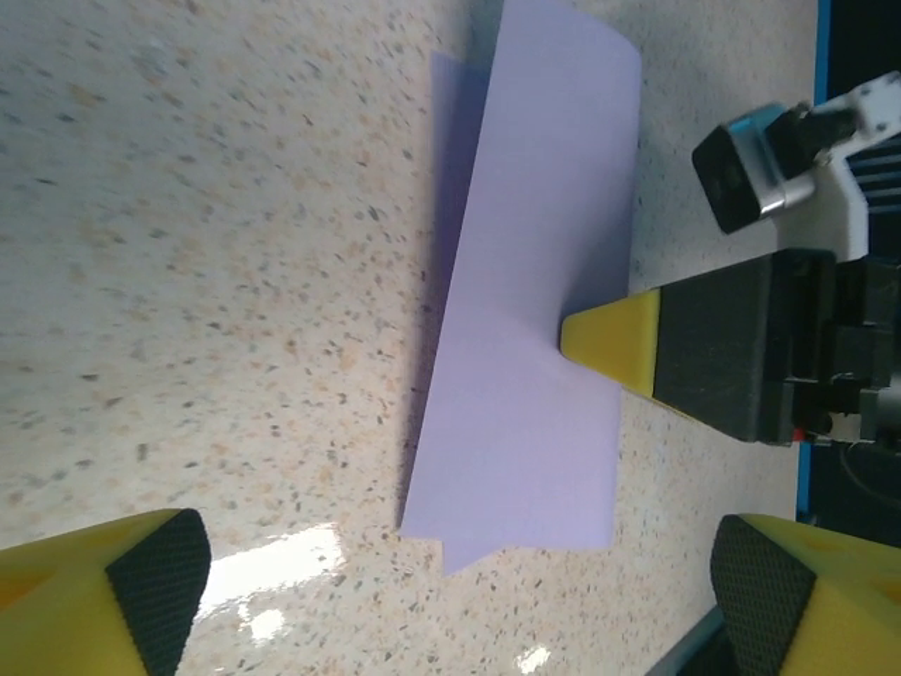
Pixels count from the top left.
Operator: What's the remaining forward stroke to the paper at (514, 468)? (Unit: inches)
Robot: 3.8 in
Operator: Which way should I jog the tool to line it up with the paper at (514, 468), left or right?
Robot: right
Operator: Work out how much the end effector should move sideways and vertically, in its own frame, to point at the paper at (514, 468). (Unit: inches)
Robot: right by 0.8 in / down by 2.6 in
